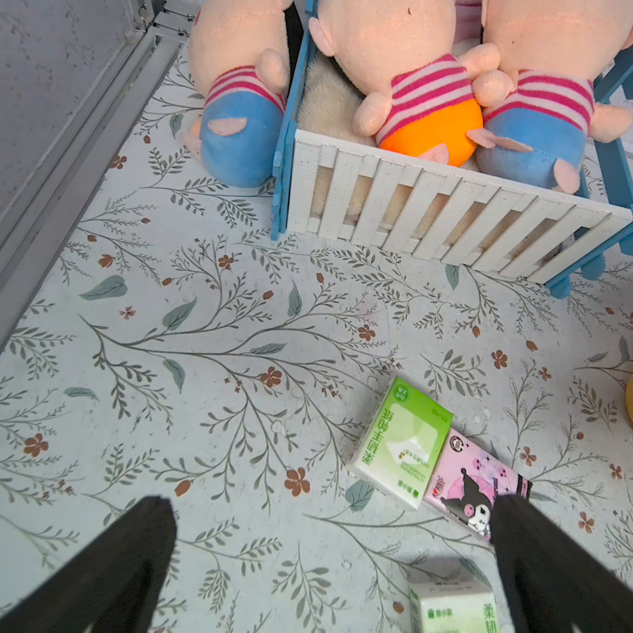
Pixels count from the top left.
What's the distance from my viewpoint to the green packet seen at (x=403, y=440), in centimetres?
about 25.7cm
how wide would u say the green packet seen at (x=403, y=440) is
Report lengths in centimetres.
about 5.4cm
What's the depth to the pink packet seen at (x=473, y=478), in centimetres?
about 25.6cm
